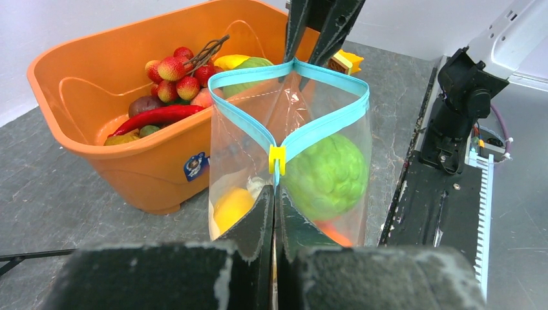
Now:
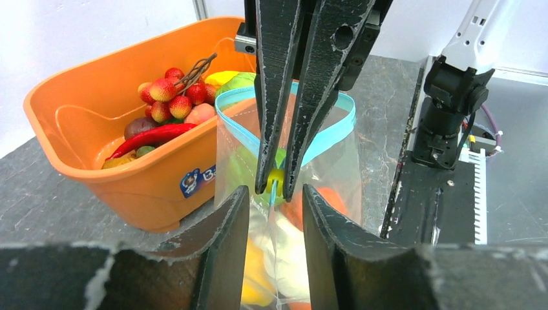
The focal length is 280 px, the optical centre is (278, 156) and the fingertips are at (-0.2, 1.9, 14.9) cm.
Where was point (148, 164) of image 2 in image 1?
[153, 144]
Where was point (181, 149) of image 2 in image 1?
[188, 131]
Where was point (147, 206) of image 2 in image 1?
[149, 186]
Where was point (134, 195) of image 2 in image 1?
[136, 174]
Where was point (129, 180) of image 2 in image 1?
[132, 159]
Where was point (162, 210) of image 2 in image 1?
[164, 192]
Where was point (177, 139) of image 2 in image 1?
[184, 121]
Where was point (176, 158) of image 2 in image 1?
[181, 140]
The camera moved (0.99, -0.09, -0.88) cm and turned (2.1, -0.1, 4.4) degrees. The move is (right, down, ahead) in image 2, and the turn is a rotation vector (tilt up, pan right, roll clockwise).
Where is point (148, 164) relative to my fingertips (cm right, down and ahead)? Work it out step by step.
In image 1: (153, 144)
Lens distortion: small
Without the rotation = (153, 144) rotated by (-2.1, 0.1, -4.4) degrees = (153, 164)
Disparity in x = 153 - 148 = 5 px, too small to triangulate
Depth ≈ 29.2 cm
Right of the camera = (x - centre x) × depth / focal length = (148 - 278) × 29.2 / 280 = -13.6 cm
Down from the camera = (y - centre y) × depth / focal length = (164 - 156) × 29.2 / 280 = 0.8 cm
From the fingertips = (right, down, depth) - fingertips = (-13.6, 0.8, 29.2) - (-0.2, 1.9, 14.9) = (-13.4, -1.1, 14.3) cm
Between the fingers? no
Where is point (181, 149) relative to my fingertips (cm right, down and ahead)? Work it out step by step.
In image 1: (188, 131)
Lens distortion: small
Without the rotation = (188, 131) rotated by (-2.1, 0.1, -4.4) degrees = (187, 148)
Disparity in x = 187 - 181 = 6 px, too small to triangulate
Depth ≈ 32.1 cm
Right of the camera = (x - centre x) × depth / focal length = (181 - 278) × 32.1 / 280 = -11.1 cm
Down from the camera = (y - centre y) × depth / focal length = (149 - 156) × 32.1 / 280 = -0.8 cm
From the fingertips = (right, down, depth) - fingertips = (-11.1, -0.8, 32.1) - (-0.2, 1.9, 14.9) = (-10.9, -2.7, 17.2) cm
Between the fingers? no
